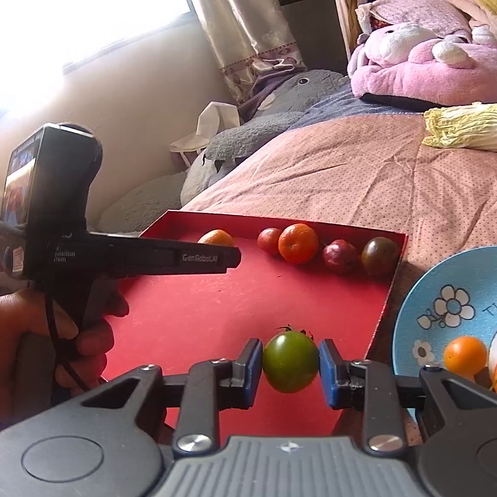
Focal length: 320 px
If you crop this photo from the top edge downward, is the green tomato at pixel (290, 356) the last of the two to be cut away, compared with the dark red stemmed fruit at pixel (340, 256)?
yes
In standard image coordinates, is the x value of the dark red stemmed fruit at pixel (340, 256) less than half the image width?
no
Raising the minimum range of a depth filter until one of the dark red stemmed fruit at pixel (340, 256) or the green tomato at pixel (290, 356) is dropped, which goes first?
the green tomato
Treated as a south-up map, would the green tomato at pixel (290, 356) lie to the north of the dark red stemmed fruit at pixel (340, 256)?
yes
